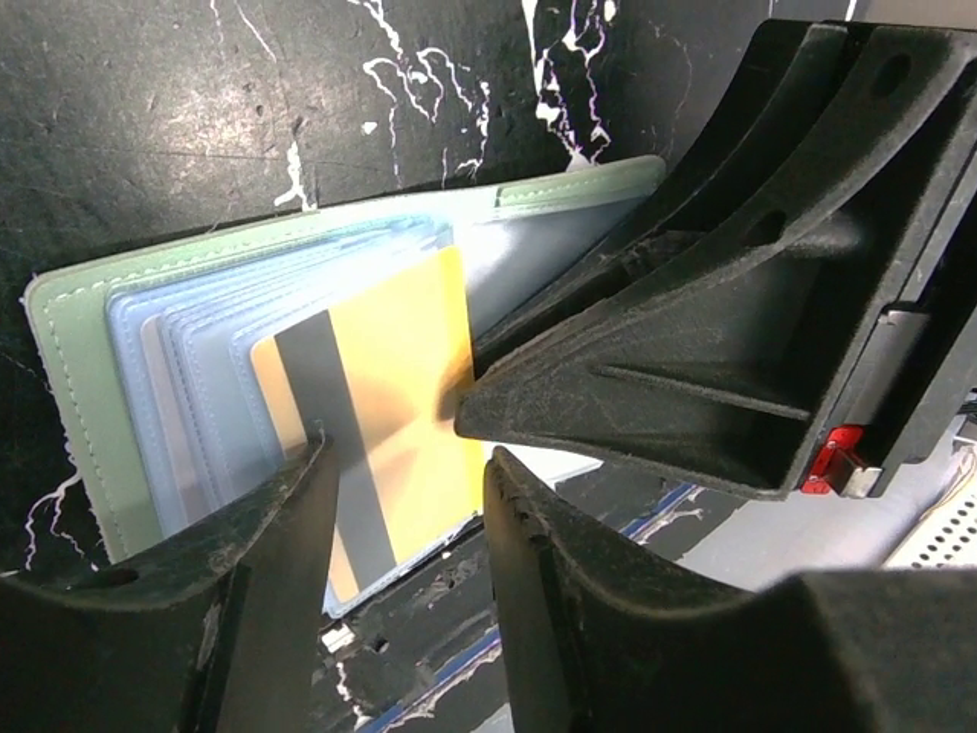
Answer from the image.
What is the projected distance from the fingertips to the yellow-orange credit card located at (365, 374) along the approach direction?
Roughly 13mm ahead of the tips.
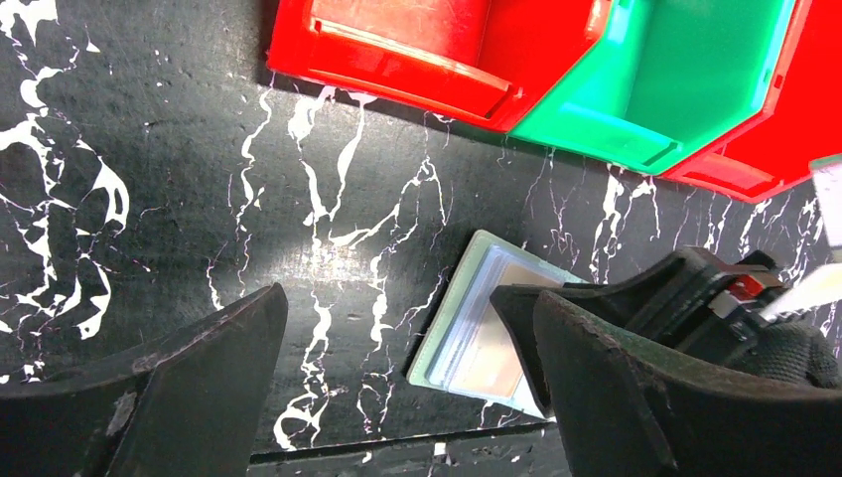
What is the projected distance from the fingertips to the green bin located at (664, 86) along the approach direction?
Roughly 162mm ahead of the tips.
